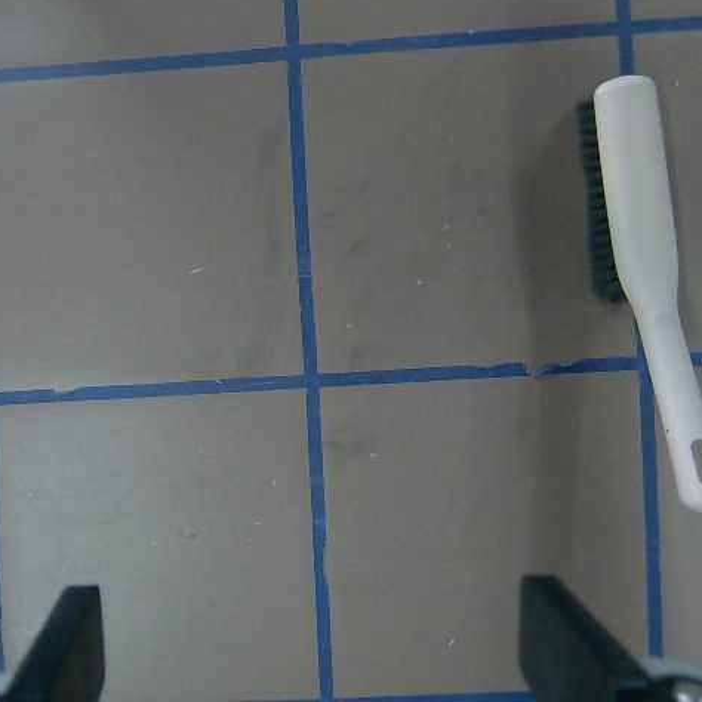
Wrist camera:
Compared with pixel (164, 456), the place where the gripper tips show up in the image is lower.
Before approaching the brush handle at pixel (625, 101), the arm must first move 22.0 cm right and 18.5 cm up.
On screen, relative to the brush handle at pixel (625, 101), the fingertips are lower.
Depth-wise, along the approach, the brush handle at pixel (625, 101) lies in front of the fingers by 29.5 cm.
